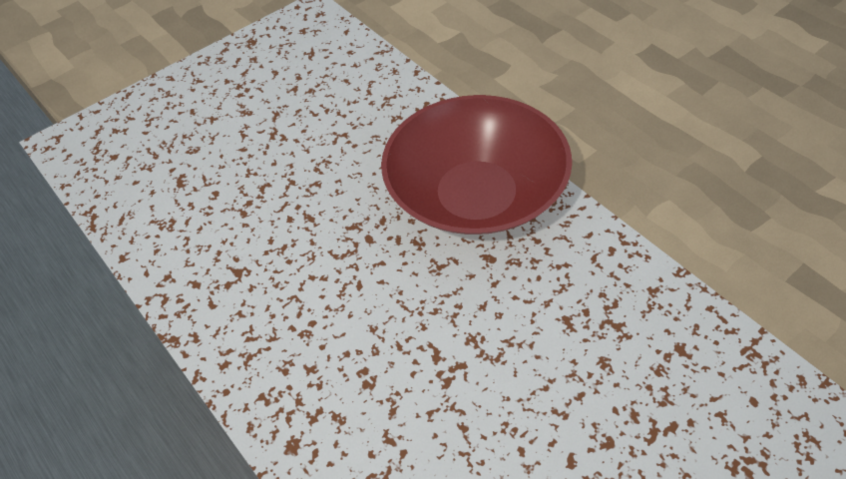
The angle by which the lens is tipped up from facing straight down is 39°.
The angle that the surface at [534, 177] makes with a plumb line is 52°.
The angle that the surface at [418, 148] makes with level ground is 42°.
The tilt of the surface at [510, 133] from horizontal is 41°.
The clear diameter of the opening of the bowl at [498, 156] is 13.1 centimetres.
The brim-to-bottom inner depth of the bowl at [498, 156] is 3.3 centimetres.
